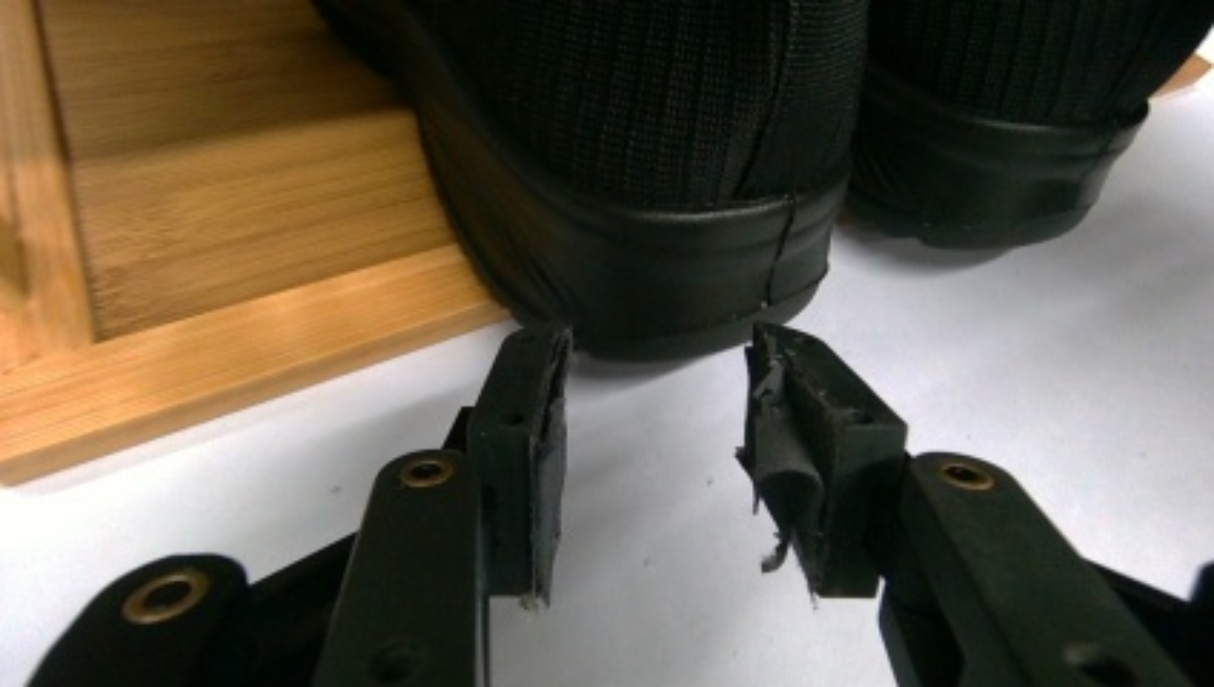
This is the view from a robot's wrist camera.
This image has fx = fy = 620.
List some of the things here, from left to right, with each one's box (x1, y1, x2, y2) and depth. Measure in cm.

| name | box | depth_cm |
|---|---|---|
| bamboo wooden tray | [0, 0, 504, 484] | 15.4 |
| black shoe | [315, 0, 868, 358] | 10.7 |
| black shoe | [848, 0, 1214, 246] | 15.4 |

